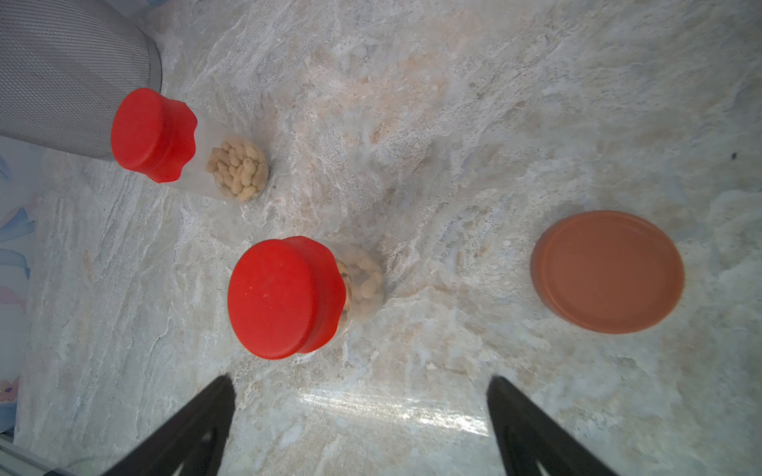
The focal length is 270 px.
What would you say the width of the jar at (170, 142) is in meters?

0.067 m

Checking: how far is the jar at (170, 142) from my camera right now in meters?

0.219 m

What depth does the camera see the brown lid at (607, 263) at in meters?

0.190 m

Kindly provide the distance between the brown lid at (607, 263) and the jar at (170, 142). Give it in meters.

0.345 m

